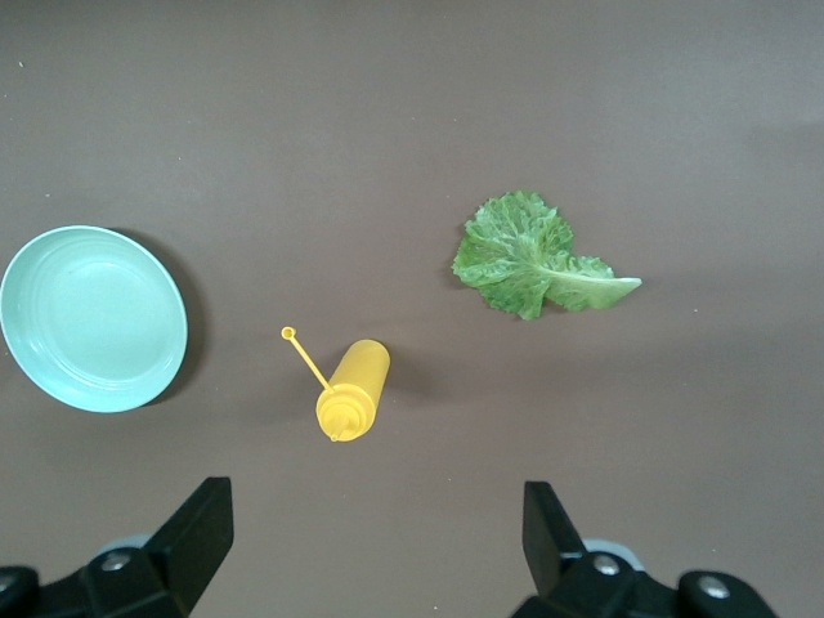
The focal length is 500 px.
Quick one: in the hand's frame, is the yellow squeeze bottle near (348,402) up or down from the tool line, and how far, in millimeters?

down: 36 millimeters

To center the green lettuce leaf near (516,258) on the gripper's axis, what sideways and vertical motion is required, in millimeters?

right: 114 millimeters, up: 73 millimeters

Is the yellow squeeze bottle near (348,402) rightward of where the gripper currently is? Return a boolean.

false

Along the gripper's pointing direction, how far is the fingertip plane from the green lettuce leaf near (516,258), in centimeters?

~33.5 centimeters

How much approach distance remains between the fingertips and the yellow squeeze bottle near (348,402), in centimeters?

~21.9 centimeters

